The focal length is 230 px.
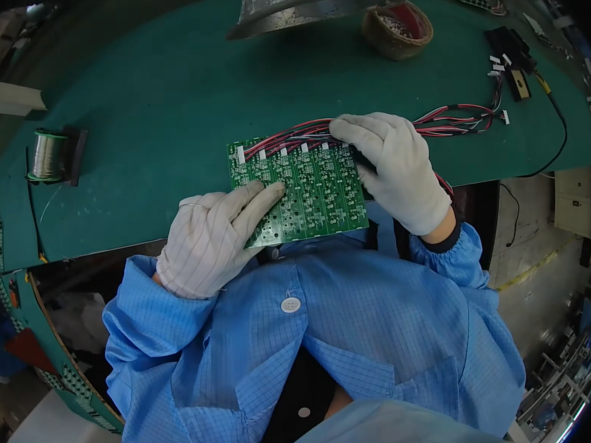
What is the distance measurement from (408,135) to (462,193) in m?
0.912

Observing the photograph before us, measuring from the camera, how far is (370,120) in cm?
20.8

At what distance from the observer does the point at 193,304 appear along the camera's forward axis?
0.213 m

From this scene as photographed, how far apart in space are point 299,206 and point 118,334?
277 millimetres

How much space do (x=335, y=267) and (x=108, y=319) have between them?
0.303m

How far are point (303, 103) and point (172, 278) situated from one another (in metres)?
0.247

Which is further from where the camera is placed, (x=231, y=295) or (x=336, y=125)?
(x=231, y=295)

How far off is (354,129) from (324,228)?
10.6 centimetres

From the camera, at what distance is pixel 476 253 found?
232 millimetres

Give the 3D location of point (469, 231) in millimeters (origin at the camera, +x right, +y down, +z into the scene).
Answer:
(244, 13, 256)

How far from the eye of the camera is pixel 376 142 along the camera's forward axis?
0.651 feet

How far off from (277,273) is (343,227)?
9.8cm

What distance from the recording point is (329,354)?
0.171 metres

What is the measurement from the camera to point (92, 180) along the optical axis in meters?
0.253

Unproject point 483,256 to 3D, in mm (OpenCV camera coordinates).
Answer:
(810, 146, 738)

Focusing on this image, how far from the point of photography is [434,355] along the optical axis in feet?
0.516

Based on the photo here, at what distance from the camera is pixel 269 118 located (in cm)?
25.3

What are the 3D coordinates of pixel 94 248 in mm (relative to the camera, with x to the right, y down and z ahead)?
(-326, 44, 270)

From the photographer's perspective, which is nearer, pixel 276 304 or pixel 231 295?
pixel 276 304

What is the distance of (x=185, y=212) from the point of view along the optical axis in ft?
0.654
